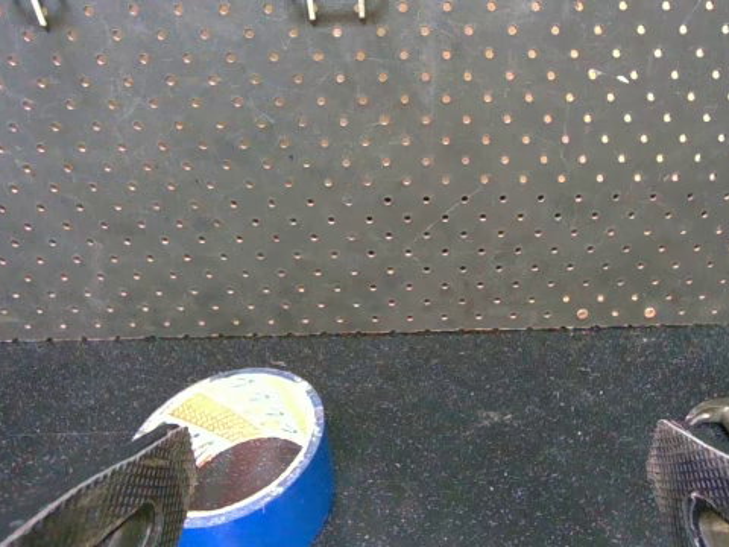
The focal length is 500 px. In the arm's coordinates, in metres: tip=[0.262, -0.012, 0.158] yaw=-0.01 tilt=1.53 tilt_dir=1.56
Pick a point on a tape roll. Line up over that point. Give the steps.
Tape roll: at (236, 447)
Where the gripper would land: below the picture
Gap right in the picture ≈ -0.110 m
Gap up in the picture ≈ 0.125 m
Picture right, in the arm's axes = (cos(yaw), sin(yaw)) = (cos(-0.01), sin(-0.01)) = (1.000, -0.010)
Picture up, in the arm's axes = (-sin(yaw), cos(yaw)) = (0.010, 1.000)
Move = gap right × picture right + gap up × picture up = -0.110 × (1.000, -0.010) + 0.125 × (0.010, 1.000) = (-0.109, 0.126) m
New position = tip + move = (0.262, -0.012) + (-0.109, 0.126) = (0.153, 0.114) m
Distance to move = √((-0.109)² + 0.126²) = 0.167 m
Already lined up (within 0.02 m)? 0.167 ≥ 0.02, so no
